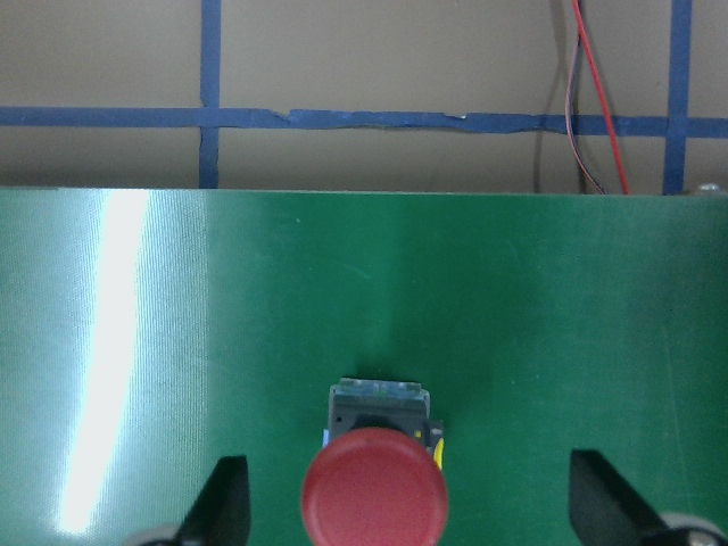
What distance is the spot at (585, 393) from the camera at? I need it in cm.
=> roughly 20.5 centimetres
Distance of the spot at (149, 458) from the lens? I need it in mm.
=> roughly 213 millimetres
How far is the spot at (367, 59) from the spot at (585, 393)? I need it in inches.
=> roughly 7.3 inches
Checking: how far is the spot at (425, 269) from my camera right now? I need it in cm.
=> roughly 20.3 centimetres
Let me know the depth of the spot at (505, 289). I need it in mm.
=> roughly 203 millimetres
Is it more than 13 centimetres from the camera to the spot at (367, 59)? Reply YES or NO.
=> YES
